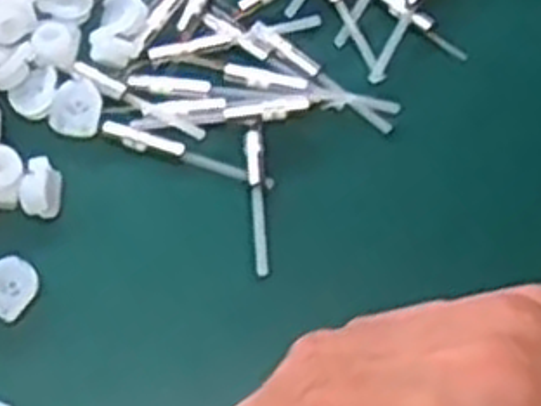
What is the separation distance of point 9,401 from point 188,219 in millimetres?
82

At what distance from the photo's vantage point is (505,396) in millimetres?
242

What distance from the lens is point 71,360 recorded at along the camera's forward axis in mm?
361

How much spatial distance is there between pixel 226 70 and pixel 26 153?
0.07m

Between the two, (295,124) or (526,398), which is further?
(295,124)

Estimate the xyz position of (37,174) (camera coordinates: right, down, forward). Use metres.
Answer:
(-0.076, -0.009, 0.364)

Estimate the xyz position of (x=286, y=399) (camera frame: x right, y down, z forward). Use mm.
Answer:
(4, 45, 262)

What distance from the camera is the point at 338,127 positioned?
0.39m

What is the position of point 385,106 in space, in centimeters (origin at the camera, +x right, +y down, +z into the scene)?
(3.9, -3.3, 39.5)

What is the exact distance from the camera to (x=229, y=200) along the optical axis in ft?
1.24

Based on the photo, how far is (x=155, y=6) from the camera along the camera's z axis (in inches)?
15.67

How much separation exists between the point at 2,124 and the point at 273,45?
9.8 cm

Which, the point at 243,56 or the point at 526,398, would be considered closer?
the point at 526,398

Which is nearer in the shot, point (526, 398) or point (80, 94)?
point (526, 398)

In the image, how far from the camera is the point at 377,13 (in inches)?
16.15

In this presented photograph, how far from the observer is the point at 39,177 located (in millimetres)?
364

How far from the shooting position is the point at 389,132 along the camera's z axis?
39.7 centimetres

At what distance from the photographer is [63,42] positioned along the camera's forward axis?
0.39 meters

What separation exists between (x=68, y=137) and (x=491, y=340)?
0.18 m

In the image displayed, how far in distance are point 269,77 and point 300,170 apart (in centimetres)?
3.4
